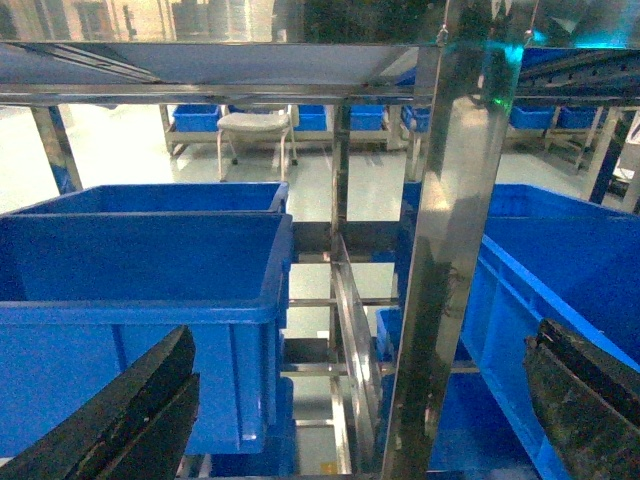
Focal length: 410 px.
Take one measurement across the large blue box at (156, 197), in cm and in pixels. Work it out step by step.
Actual span: about 47.6 cm
Edge pixels: (53, 198), (286, 197)
Span in the image = sqrt((286 - 53)^2 + (198 - 197)^2) = 233 px
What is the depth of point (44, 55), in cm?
23.9
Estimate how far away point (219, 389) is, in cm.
37.5
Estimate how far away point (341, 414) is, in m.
1.127
